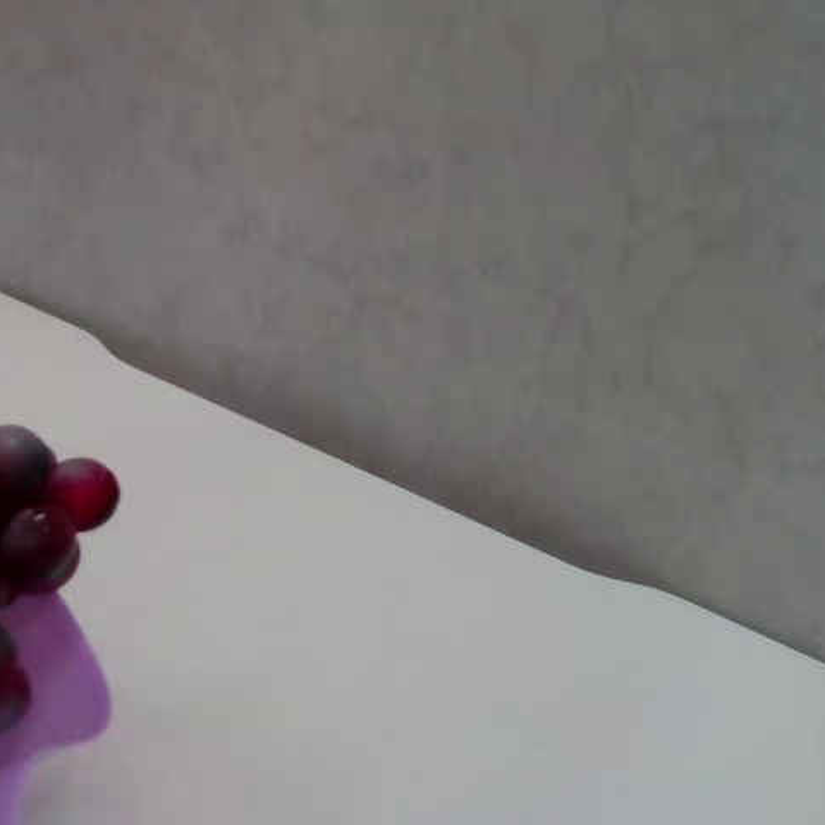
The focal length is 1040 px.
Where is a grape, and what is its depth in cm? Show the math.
Position in the image: (81, 485)
Edge pixels: (60, 464), (109, 517)
Size in pixels = √((109 − 60)² + (517 − 464)²) = 72 px
Actual size ≈ 1.6 cm
Depth = focal length × actual size / size in pixels = 1040 × 1.6 / 72 = 23.1 cm
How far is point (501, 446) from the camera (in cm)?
60.6
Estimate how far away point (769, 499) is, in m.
0.560
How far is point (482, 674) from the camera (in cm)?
43.5
